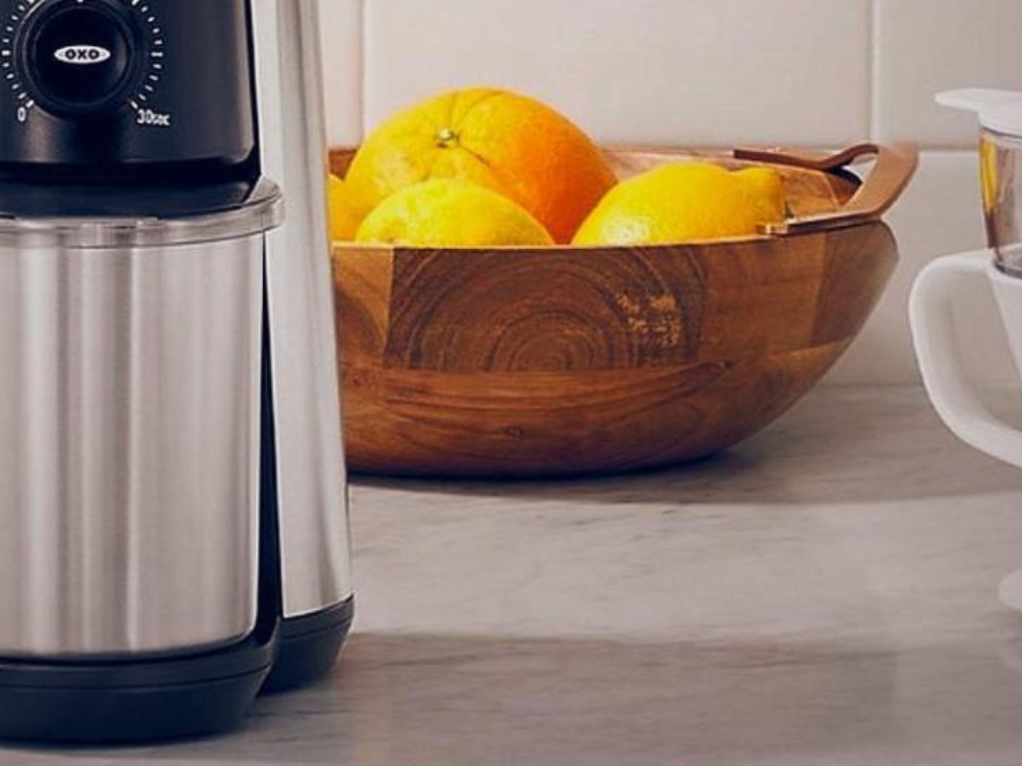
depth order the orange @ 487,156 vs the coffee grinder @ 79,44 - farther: orange
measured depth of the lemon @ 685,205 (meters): 1.51
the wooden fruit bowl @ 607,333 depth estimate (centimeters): 148
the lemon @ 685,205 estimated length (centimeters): 8
